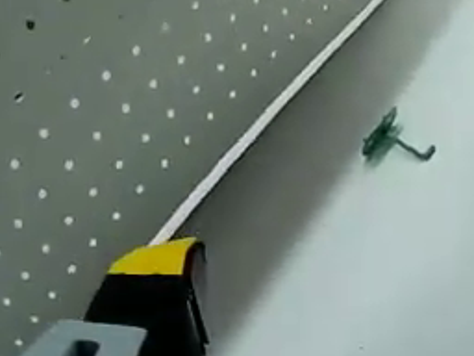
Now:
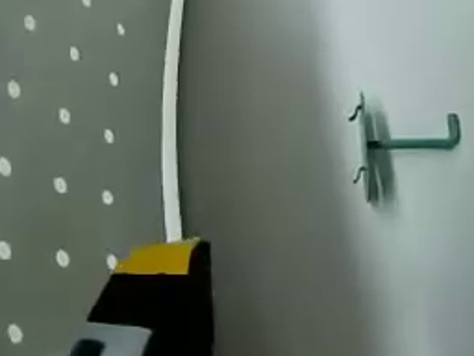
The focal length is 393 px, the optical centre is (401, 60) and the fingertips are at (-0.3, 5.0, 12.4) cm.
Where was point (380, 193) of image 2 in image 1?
[373, 157]
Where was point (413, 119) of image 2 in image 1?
[414, 138]
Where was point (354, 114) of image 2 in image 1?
[387, 114]
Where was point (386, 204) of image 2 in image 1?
[372, 163]
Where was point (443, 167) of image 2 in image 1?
[411, 164]
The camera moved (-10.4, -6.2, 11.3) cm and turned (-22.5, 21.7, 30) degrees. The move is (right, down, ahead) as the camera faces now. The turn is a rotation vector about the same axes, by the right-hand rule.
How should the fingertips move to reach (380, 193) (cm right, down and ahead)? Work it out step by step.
In image 1: (373, 157)
Lens distortion: small
Corrected for the turn = (373, 157) rotated by (22.5, -21.7, -30) degrees = (236, 49)
Disparity in x = 236 - 380 = -144 px
Pixels from centre = 236 - 401 = -165 px
Depth = (focal length * move right - pixels from centre * move ahead) / disparity = (393 * (-10.4) - (-165) * 11.3) / (-144) = (-4087.2 - (-1864.5)) / (-144) = -2222.7 / (-144) = 15.4 cm
Right of the camera ~ -0.9 cm
Down from the camera ~ 5.5 cm
From the fingertips = (right, down, depth) - fingertips = (-0.9, 5.5, 15.4) - (-0.3, 5.0, 12.4) = (-0.6, 0.5, 3.0) cm
Between the fingers? no
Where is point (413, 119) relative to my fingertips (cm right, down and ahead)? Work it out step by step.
In image 1: (414, 138)
Lens distortion: small
Corrected for the turn = (414, 138) rotated by (22.5, -21.7, -30) degrees = (263, 10)
Disparity in x = 263 - 413 = -150 px
Pixels from centre = 263 - 401 = -138 px
Depth = (focal length * move right - pixels from centre * move ahead) / disparity = (393 * (-10.4) - (-138) * 11.3) / (-150) = (-4087.2 - (-1559.4)) / (-150) = -2527.8 / (-150) = 16.9 cm
Right of the camera = (x - centre x) * depth / focal length = (413 - 401) * 16.9 / 393 = 0.5 cm
Down from the camera = (y - centre y) * depth / focal length = (119 - 60) * 16.9 / 393 = 2.5 cm
From the fingertips = (right, down, depth) - fingertips = (0.5, 2.5, 16.9) - (-0.3, 5.0, 12.4) = (0.8, -2.5, 4.5) cm
Between the fingers? no
